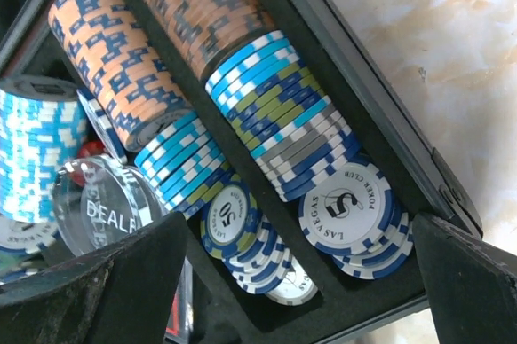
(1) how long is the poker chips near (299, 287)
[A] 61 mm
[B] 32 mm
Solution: A
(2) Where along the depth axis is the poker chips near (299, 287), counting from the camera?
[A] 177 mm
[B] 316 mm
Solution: A
